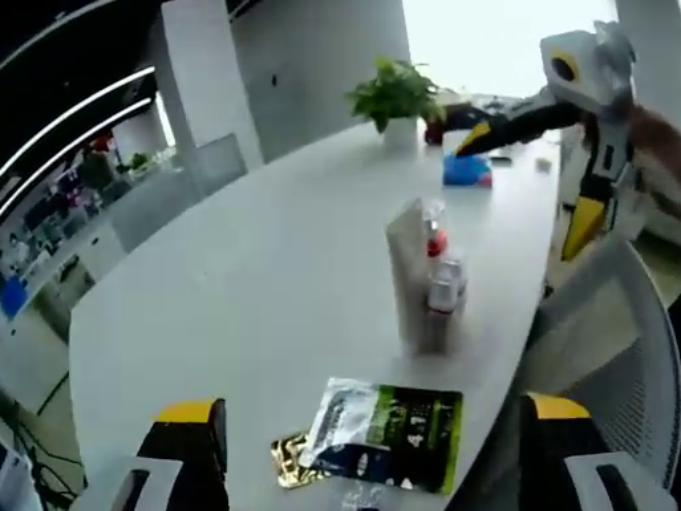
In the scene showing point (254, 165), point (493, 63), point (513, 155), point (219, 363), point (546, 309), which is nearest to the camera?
point (546, 309)

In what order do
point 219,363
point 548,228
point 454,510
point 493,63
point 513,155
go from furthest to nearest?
1. point 493,63
2. point 513,155
3. point 548,228
4. point 219,363
5. point 454,510

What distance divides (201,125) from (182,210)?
162.3 centimetres

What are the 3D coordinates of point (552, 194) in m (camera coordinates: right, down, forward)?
(0.539, -0.172, 0.561)

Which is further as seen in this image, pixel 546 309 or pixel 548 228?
pixel 548 228

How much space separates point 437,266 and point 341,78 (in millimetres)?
2629

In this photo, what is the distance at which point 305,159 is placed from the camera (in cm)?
113.7

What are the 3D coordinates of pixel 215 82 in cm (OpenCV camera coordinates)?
(-120.9, -165.8, 212.3)

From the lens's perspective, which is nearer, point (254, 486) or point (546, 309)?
point (254, 486)

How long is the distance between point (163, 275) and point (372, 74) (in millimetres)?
2336

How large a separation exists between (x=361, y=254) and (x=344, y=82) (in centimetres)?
242.0

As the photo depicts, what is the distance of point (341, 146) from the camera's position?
3.963 feet

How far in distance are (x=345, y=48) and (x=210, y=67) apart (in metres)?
1.259

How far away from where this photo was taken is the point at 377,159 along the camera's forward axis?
948 millimetres

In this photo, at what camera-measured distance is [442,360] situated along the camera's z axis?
30.5 cm

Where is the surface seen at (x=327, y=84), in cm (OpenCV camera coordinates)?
(-15.9, -167.8, 238.8)

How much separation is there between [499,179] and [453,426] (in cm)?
66.3

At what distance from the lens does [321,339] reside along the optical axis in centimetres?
37.4

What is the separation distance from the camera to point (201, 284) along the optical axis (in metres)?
0.553

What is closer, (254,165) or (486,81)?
(486,81)

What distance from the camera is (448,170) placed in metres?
0.661

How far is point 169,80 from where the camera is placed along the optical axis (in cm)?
186.8

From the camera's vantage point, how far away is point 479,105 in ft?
3.910
